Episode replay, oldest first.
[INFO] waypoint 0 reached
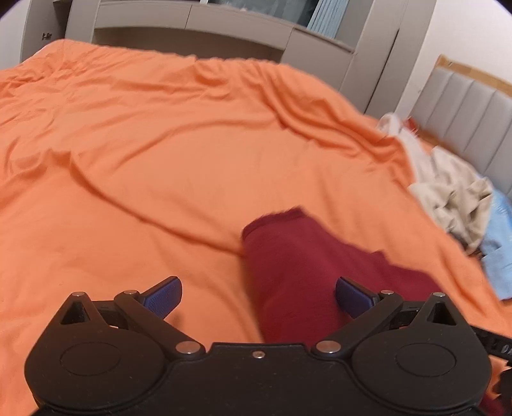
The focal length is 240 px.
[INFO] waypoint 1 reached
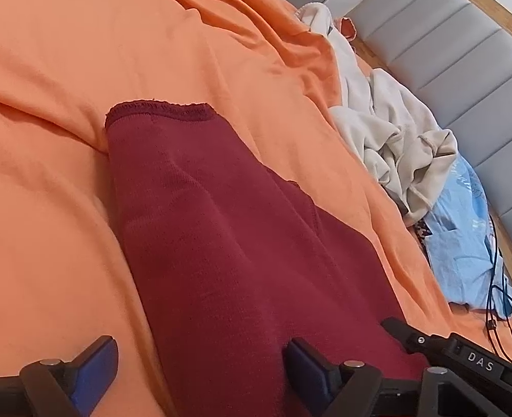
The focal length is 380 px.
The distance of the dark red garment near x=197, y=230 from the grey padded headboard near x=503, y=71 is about 121.5 cm.
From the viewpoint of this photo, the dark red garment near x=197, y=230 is 16.0 cm away.
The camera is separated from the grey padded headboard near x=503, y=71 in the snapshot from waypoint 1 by 95.3 cm.
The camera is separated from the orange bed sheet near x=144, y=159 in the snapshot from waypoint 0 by 31.8 cm.
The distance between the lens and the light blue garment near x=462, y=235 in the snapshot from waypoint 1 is 59.7 cm.
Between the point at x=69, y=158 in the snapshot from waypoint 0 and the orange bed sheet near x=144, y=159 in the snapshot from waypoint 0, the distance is 11.6 cm.
